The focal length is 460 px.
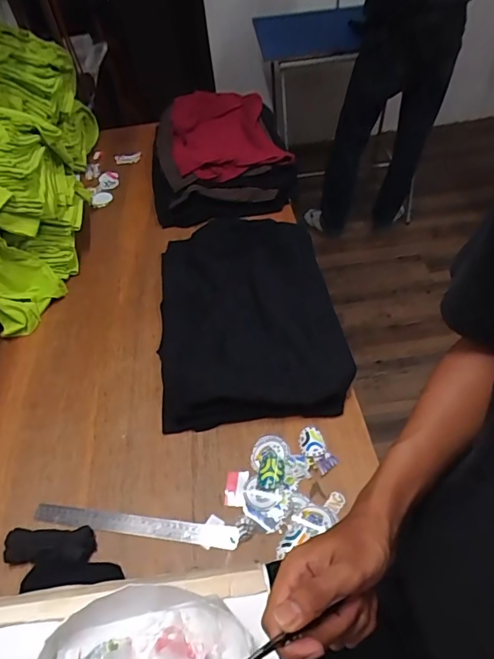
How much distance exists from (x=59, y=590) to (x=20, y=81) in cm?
115.8

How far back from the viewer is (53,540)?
26.37 inches

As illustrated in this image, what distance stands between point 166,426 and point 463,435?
20.06 inches

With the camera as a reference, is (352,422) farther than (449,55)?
No

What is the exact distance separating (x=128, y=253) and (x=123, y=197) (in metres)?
0.245

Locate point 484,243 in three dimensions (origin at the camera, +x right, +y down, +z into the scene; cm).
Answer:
(20.0, -7.2, 38.4)

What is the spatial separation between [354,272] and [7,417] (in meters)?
1.664

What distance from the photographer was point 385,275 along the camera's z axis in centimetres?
215.4

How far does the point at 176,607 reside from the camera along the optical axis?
0.484m

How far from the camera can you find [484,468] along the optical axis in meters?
0.351

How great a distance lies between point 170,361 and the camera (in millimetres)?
869

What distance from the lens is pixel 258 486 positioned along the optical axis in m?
0.727

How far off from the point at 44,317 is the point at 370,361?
4.158ft

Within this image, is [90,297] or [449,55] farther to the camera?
[449,55]

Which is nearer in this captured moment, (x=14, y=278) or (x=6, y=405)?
(x=6, y=405)

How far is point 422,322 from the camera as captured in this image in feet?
6.349

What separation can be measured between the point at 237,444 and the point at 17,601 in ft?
1.240

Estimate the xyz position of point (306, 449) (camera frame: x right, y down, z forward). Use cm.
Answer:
(9.8, 19.7, 75.0)

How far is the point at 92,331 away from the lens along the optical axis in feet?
3.171

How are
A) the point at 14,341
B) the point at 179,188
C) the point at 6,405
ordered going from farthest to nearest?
the point at 179,188, the point at 14,341, the point at 6,405

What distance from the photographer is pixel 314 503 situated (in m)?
0.708

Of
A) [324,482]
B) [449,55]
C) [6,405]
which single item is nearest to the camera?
[324,482]

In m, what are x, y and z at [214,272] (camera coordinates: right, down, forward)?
(-0.072, -0.126, 1.005)
